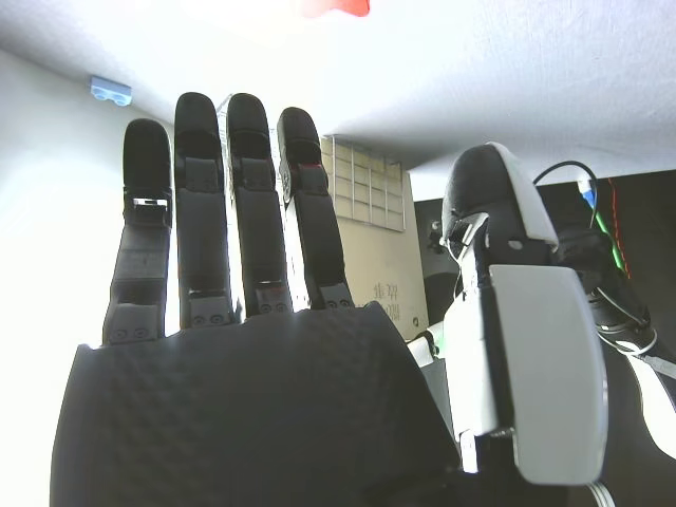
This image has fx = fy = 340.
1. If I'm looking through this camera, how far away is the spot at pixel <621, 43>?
~0.229 m
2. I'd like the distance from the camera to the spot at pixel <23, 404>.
~0.254 m
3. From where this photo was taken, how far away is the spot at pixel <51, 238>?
~0.271 m
